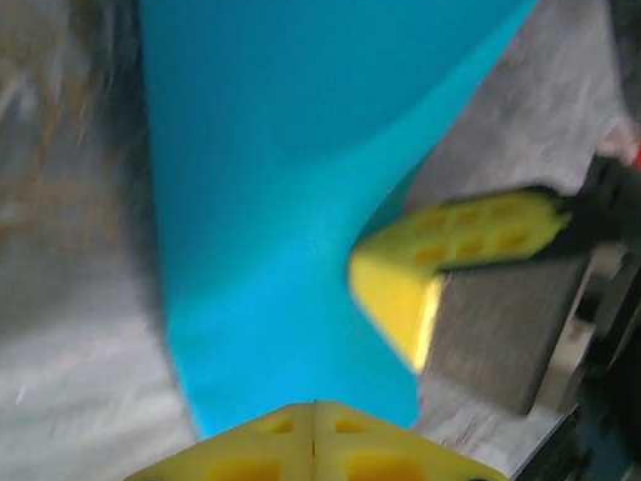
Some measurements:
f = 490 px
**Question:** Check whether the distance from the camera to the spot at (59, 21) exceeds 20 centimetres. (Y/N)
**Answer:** N

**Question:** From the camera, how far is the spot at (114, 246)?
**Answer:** 11.1 centimetres

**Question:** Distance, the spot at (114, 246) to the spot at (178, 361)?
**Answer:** 3.7 centimetres

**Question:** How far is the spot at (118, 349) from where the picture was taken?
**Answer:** 11.7 centimetres

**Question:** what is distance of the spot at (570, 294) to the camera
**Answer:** 12.7 centimetres

